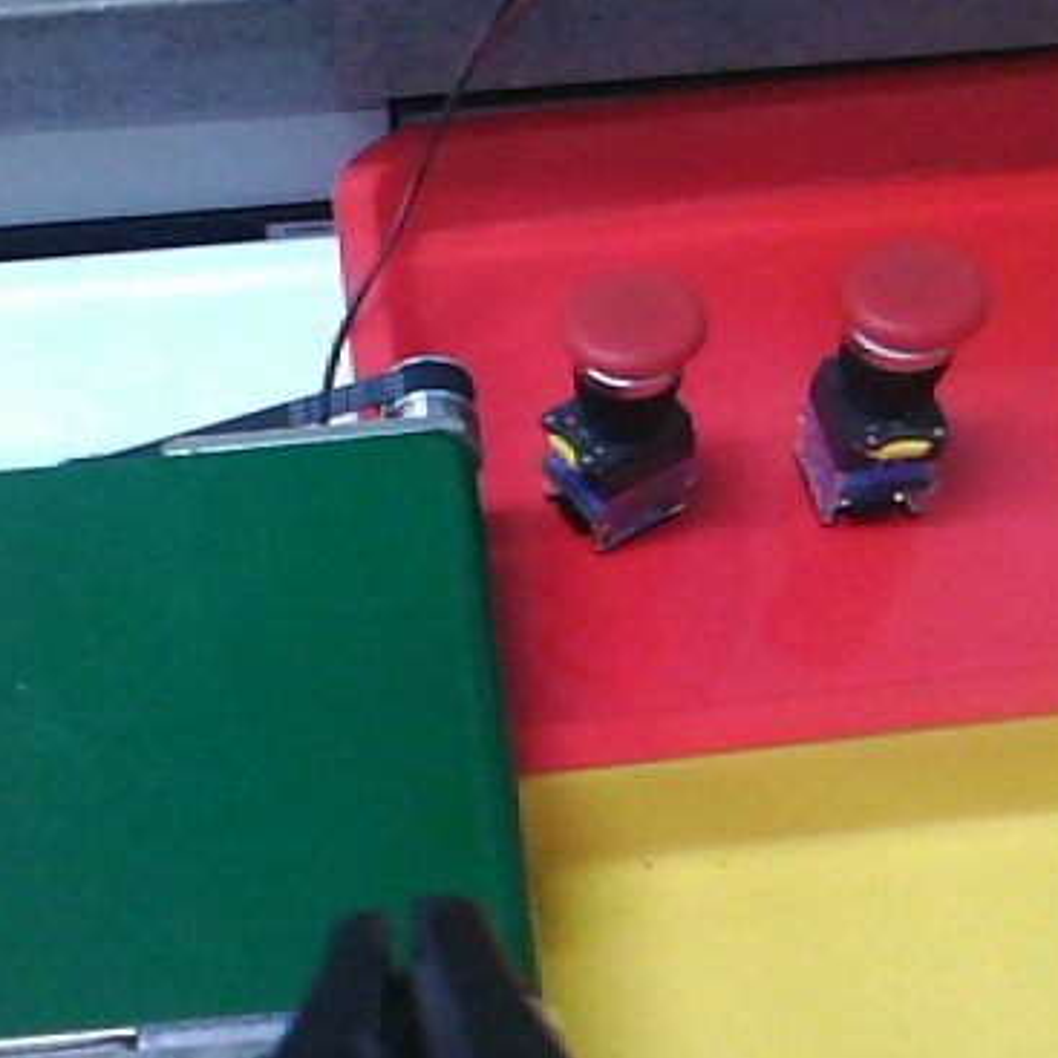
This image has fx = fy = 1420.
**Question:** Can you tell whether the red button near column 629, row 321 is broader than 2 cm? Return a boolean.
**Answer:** true

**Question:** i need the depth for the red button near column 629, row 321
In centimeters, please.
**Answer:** About 36 cm.

